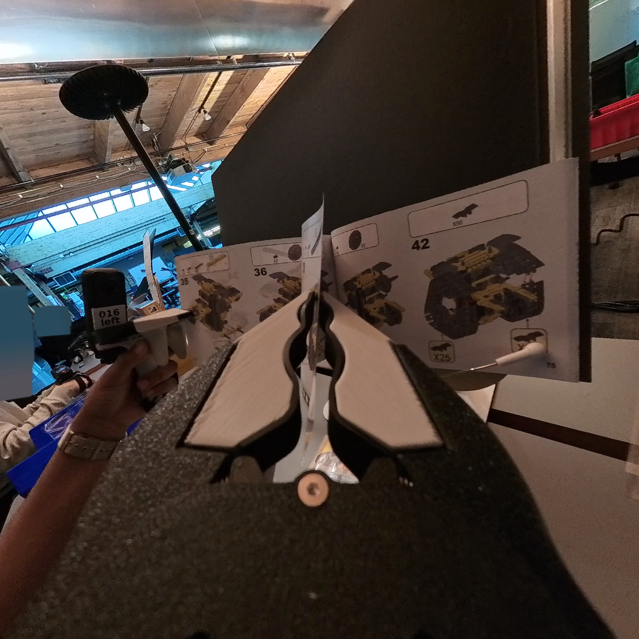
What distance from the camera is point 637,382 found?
280 millimetres

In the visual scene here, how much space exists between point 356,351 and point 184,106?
611.1cm

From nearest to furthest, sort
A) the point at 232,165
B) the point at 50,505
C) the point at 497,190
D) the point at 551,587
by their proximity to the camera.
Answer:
the point at 551,587 → the point at 497,190 → the point at 50,505 → the point at 232,165

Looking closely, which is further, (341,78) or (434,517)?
(341,78)

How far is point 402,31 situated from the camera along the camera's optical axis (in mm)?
187

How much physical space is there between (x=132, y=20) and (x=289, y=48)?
1.621 m

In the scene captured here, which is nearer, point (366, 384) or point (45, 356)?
point (366, 384)

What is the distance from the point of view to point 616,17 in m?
3.627

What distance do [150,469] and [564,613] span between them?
77mm

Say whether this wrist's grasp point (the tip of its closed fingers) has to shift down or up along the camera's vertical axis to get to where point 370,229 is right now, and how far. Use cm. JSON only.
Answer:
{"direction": "up", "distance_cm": 6.0}

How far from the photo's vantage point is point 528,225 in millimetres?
159

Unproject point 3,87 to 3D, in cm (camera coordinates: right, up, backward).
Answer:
(-341.4, 250.7, -289.9)

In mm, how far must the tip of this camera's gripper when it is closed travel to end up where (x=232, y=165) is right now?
343

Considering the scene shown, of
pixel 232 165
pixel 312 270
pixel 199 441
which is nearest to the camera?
pixel 199 441

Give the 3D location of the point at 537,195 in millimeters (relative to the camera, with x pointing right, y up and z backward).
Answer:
(125, 71, -153)

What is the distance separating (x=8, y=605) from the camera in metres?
0.261

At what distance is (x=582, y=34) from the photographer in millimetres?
133

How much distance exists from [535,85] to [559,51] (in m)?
0.014

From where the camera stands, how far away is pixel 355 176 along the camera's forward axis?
23.5 centimetres

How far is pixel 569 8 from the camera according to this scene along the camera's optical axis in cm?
13.4

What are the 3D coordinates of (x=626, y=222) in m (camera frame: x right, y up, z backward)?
(2.205, 0.698, -1.924)

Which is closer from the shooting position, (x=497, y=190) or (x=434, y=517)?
(x=434, y=517)

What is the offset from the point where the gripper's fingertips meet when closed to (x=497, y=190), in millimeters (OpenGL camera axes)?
(109, 65, -12)

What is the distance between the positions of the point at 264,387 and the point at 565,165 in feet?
0.626

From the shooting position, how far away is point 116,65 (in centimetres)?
124.8

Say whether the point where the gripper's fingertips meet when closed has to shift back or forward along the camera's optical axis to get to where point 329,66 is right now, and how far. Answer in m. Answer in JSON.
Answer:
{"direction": "forward", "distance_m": 0.080}

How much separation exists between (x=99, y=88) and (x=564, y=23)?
6.241ft
